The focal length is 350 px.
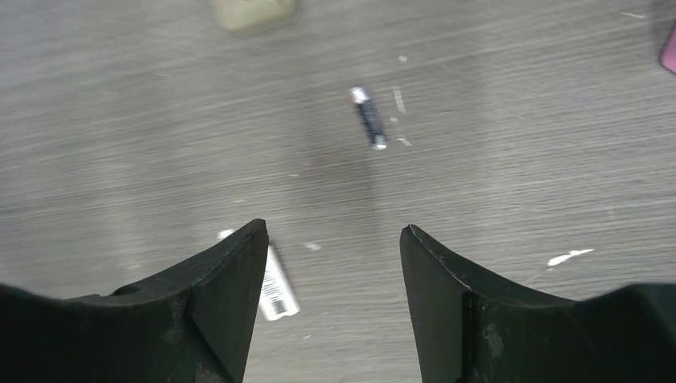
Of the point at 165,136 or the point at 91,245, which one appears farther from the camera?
the point at 91,245

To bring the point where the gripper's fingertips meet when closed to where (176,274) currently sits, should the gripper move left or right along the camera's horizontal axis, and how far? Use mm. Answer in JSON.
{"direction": "left", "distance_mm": 39}

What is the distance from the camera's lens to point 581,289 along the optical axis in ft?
0.728

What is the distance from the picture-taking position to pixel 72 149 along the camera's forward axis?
0.853ft

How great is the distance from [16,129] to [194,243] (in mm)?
167

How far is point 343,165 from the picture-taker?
0.232 m

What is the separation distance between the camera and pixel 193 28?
0.233 metres

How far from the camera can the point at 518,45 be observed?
0.207 meters

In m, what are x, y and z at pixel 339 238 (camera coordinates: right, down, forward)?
(0.000, 0.032, 0.240)

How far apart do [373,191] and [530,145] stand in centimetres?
10.2

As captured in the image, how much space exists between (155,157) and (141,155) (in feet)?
0.036

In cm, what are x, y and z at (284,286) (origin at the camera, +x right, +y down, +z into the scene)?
(-4.0, 6.7, 24.8)

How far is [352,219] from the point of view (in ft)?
0.777

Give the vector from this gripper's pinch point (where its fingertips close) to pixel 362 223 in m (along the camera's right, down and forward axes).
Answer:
(0.018, 0.004, 0.087)

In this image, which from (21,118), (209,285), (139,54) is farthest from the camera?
(21,118)

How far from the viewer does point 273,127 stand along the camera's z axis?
235mm

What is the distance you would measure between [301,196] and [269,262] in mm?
54

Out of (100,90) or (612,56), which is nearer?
(612,56)

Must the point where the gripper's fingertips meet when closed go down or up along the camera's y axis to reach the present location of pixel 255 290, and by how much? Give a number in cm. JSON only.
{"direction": "down", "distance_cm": 2.0}

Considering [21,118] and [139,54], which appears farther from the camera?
[21,118]

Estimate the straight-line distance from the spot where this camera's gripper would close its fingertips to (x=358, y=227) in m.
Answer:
0.089

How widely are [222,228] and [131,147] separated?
9.1cm

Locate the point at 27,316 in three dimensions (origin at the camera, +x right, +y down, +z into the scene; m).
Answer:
(-0.036, 0.014, 0.040)

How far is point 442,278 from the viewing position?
91mm

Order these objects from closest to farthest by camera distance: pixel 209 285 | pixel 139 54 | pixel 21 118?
1. pixel 209 285
2. pixel 139 54
3. pixel 21 118

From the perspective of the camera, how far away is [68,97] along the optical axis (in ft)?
0.834

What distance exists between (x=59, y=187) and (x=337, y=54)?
0.780 feet
